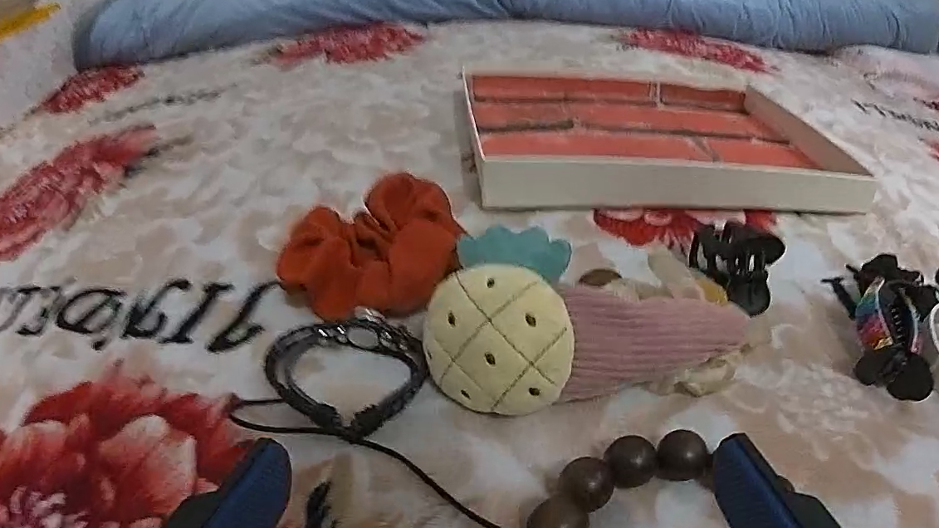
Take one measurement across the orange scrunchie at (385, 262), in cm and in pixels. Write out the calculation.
Real span ≈ 8.2 cm
Edges: (297, 289), (454, 219)
Span in pixels = √((454 − 297)² + (289 − 219)²) = 172 px
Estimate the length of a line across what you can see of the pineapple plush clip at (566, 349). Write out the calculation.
Real span ≈ 10.0 cm
Edges: (426, 318), (675, 374)
Span in pixels = √((675 − 426)² + (374 − 318)²) = 255 px
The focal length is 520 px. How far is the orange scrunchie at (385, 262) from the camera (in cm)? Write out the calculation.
Distance from the camera = focal length × real span / span in pixels = 520 × 8.2 / 172 = 24.8 cm
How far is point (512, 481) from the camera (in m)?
0.174
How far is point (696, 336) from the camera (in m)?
0.191
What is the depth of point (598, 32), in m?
0.795
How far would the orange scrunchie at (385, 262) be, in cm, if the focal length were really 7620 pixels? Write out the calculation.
Distance from the camera = focal length × real span / span in pixels = 7620 × 8.2 / 172 = 363.3 cm
